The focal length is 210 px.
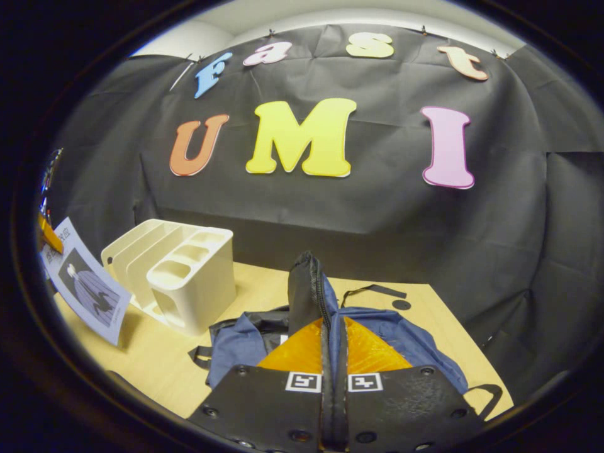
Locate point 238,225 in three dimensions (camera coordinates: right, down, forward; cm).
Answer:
(-22.1, -0.8, 70.0)

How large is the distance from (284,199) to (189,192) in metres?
0.440

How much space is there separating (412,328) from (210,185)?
2.636ft

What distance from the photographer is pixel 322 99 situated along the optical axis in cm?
56.2

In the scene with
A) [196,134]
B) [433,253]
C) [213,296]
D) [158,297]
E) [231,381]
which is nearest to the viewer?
[231,381]

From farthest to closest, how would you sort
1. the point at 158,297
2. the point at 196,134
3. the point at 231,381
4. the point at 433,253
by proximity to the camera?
1. the point at 196,134
2. the point at 433,253
3. the point at 158,297
4. the point at 231,381

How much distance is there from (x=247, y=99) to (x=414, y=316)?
1.003m

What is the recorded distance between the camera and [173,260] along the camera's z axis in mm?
369

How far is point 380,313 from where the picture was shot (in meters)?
0.371

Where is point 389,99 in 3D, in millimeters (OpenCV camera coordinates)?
(250, -468, 493)

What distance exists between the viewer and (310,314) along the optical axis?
140 mm

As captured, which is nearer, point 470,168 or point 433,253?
point 470,168

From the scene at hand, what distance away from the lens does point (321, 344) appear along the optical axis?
9.5cm

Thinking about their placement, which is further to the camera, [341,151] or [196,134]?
[196,134]

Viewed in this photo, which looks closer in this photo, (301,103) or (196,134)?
(301,103)

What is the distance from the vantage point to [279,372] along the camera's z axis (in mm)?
64

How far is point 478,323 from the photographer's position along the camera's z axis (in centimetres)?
45.6

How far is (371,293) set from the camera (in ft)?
1.819

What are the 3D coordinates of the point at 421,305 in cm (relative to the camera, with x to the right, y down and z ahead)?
(33.5, 24.9, 47.3)

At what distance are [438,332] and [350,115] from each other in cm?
72.1

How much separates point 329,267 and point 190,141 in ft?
2.747

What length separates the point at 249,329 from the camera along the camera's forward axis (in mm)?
336

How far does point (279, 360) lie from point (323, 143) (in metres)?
0.621
